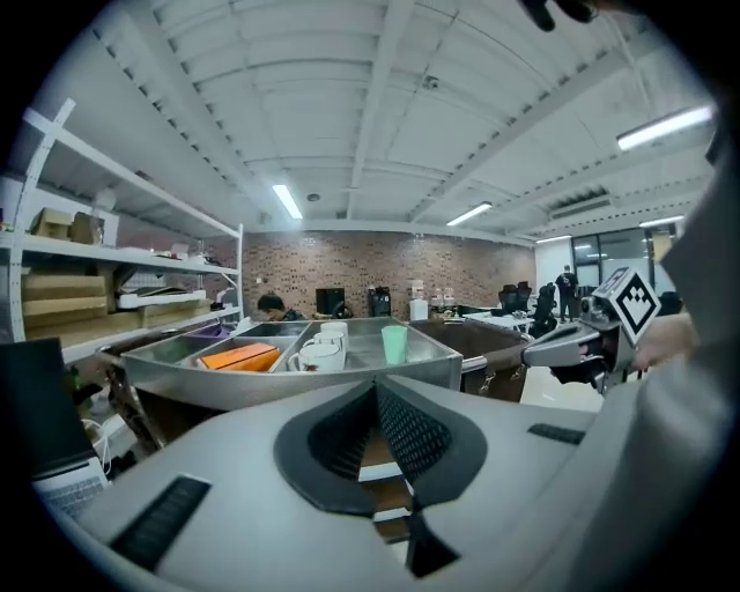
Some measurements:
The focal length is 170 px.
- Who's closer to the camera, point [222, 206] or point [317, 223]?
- Point [222, 206].
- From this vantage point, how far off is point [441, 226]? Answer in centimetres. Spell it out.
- Four hundred seven centimetres.
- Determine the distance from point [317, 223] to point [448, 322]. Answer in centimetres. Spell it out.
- Three hundred fifty-three centimetres.
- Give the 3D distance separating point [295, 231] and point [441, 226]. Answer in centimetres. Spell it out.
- Three hundred forty-eight centimetres.
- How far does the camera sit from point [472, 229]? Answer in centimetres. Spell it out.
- Four hundred fifteen centimetres.
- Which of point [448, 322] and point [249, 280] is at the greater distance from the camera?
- Point [249, 280].
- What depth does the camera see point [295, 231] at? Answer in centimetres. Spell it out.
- Three hundred forty-three centimetres.
